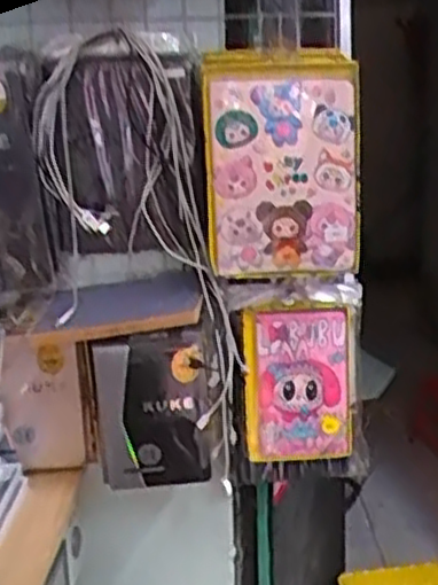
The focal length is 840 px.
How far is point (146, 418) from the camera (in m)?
1.135
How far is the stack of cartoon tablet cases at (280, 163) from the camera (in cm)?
108.1
